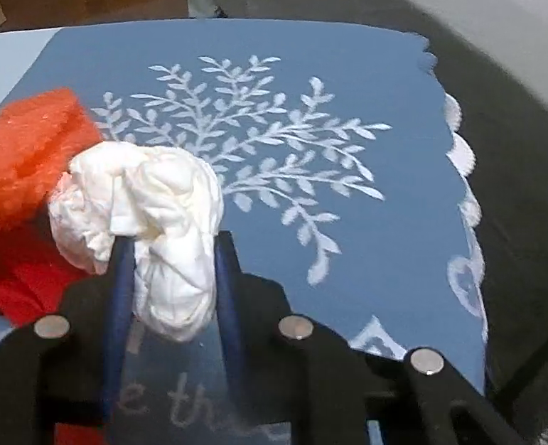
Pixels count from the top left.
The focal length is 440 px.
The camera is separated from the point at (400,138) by twenty-five centimetres.
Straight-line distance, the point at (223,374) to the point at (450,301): ten centimetres.
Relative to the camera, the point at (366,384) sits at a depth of eight centimetres.
